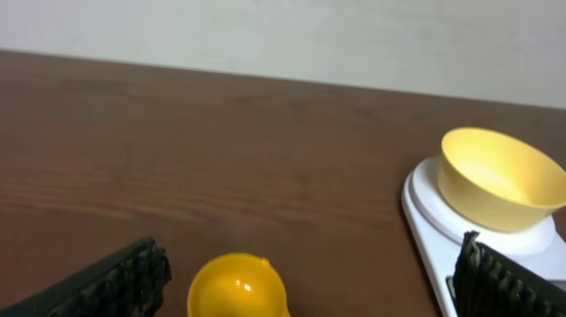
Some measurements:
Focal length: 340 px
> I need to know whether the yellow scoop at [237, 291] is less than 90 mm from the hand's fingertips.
no
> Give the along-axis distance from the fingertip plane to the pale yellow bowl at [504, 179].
I'd say 228 mm.
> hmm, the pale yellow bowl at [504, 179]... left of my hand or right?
right
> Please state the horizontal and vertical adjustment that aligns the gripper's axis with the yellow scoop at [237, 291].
To line the gripper up with the yellow scoop at [237, 291] in its own frame, it should move 54 mm to the left and 130 mm down.
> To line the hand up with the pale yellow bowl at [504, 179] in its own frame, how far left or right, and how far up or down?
Move the gripper 201 mm to the right and 117 mm down.
